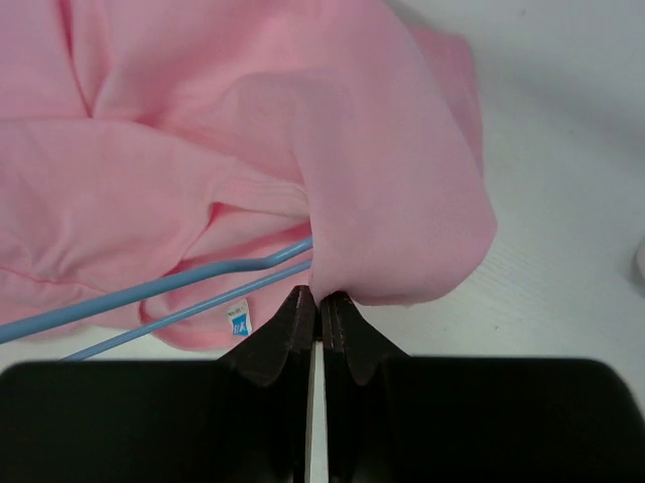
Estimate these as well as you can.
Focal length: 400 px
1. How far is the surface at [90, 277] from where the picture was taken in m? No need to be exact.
0.26
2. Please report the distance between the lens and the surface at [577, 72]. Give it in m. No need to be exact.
0.26
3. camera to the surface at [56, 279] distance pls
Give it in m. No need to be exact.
0.26
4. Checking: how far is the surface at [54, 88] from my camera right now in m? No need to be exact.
0.26
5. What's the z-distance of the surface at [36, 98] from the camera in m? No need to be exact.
0.26
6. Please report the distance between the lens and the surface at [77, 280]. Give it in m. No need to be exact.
0.26
